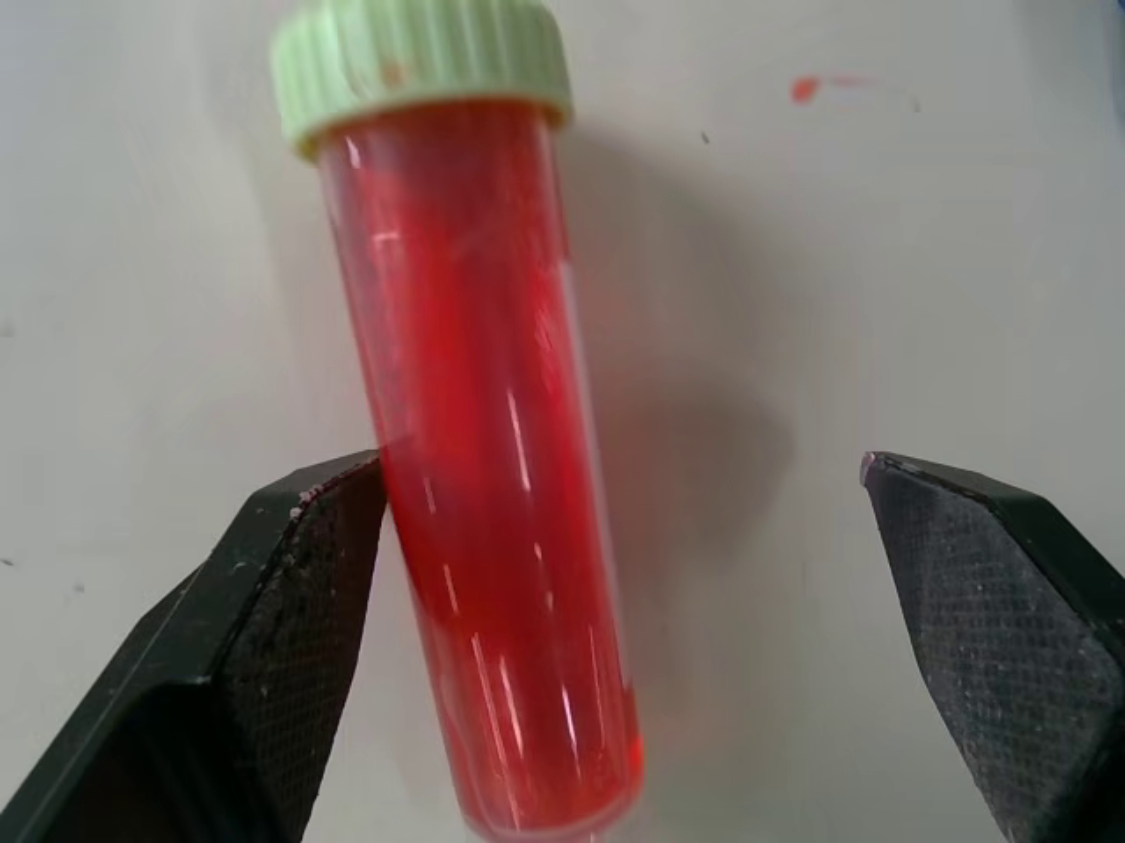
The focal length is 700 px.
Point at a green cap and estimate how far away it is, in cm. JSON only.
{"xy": [354, 60], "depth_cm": 7.7}
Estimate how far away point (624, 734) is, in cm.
10.5
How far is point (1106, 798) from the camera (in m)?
0.058
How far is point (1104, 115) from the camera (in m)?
0.124
